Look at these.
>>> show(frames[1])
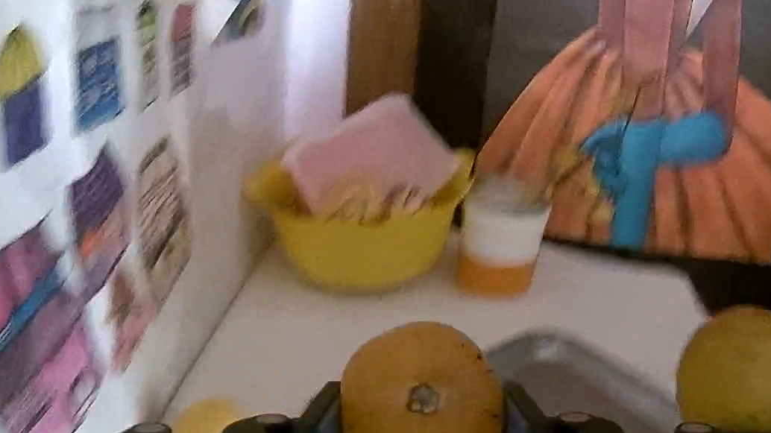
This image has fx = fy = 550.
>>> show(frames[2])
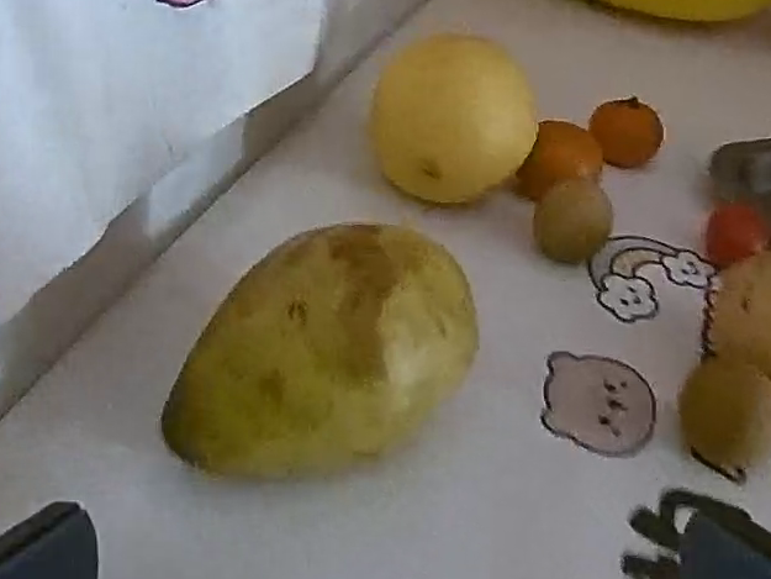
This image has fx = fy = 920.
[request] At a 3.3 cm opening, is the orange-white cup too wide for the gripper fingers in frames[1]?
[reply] Yes
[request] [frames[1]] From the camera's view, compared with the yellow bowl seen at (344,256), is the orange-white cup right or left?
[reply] right
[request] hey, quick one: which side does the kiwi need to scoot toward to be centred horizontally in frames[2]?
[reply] left
